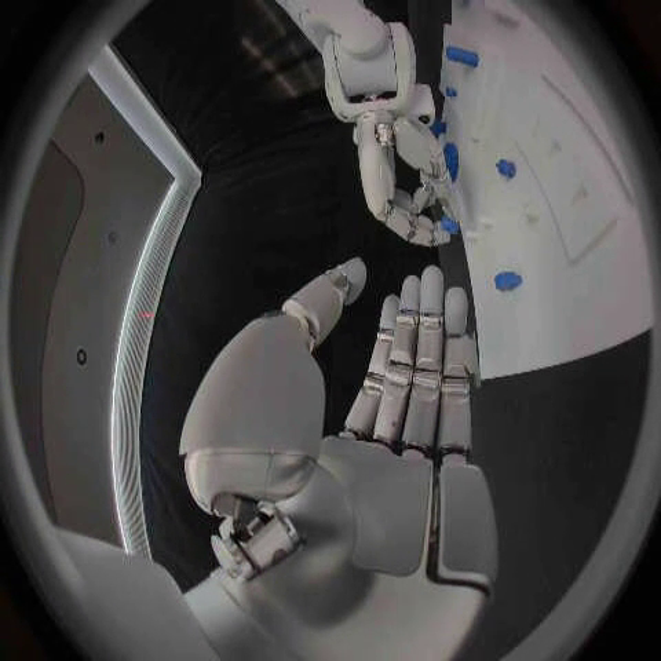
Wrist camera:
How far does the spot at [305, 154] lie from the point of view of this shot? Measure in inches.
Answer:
40.3
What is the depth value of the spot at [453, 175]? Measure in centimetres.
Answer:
23.2
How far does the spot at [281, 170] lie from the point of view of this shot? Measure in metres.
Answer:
1.041
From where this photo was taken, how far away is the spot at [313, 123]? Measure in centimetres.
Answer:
107.6
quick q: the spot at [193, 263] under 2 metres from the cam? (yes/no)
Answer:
yes
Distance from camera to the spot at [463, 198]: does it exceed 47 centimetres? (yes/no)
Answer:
no
